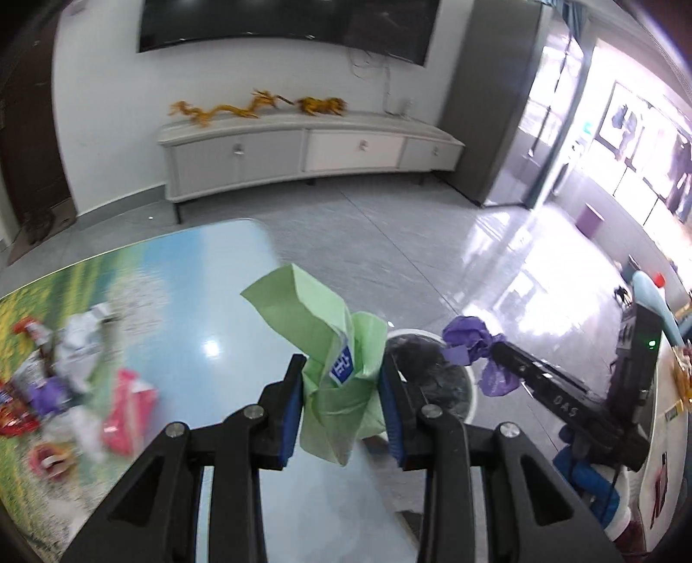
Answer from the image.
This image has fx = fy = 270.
Between the spot at (476, 91) and the spot at (228, 392), the lens is nearest to the spot at (228, 392).
The real-world distance between the spot at (561, 367) and the spot at (419, 377) is approximately 91 centimeters.
Comparing the spot at (419, 377) and the spot at (267, 225), the smaller distance from the camera belongs to the spot at (419, 377).
Looking through the camera, the spot at (177, 431) is about 6 centimeters away.
The estimated depth of the spot at (561, 367) from the camera is 87 centimeters.
The spot at (228, 392) and the spot at (177, 431) sit about 15 centimeters from each other.
